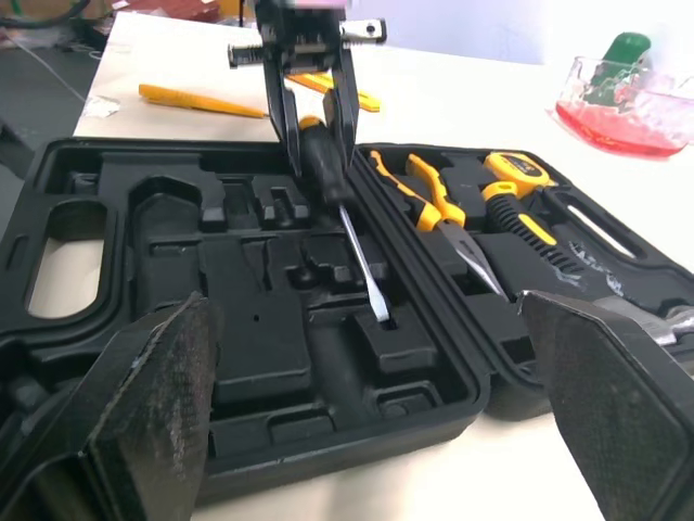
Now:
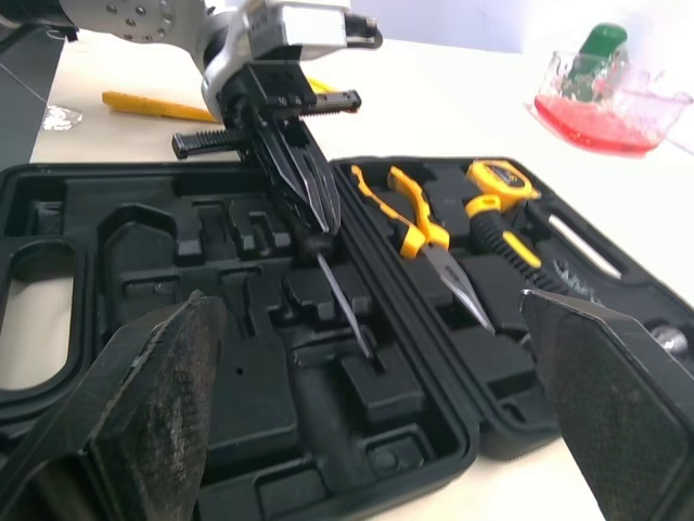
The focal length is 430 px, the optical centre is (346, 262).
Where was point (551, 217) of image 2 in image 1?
[568, 206]
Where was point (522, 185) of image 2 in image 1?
[538, 174]
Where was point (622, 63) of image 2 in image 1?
[646, 70]
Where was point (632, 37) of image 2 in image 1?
[656, 46]
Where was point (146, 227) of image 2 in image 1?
[174, 197]
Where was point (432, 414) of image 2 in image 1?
[443, 368]
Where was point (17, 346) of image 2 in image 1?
[51, 291]
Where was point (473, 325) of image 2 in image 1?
[487, 292]
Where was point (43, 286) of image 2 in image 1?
[77, 243]
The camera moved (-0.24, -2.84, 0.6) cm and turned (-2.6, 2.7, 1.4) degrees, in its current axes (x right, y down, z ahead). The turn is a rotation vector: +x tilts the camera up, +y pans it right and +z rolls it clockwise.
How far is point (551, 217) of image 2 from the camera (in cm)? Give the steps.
In image 1: (568, 206)
Lens distortion: small
Without the rotation = (568, 206) rotated by (2.6, -2.7, -1.4) degrees = (543, 182)
Shift in y = 182 − 217 = -35 px
Pixels from centre = 182 − 262 = -80 px
Depth = (focal length × move down − pixels from centre × move ahead) / shift = (430 × (-2.84) − (-80) × 0.6) / (-35) = (-1221.2 − (-48)) / (-35) = -1173.2 / (-35) = 33.5 cm
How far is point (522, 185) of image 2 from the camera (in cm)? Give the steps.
In image 1: (538, 174)
Lens distortion: small
Without the rotation = (538, 174) rotated by (2.6, -2.7, -1.4) degrees = (514, 151)
Shift in y = 151 − 185 = -34 px
Pixels from centre = 151 − 262 = -111 px
Depth = (focal length × move down − pixels from centre × move ahead) / shift = (430 × (-2.84) − (-111) × 0.6) / (-34) = (-1221.2 − (-66.6)) / (-34) = -1154.6 / (-34) = 34.0 cm
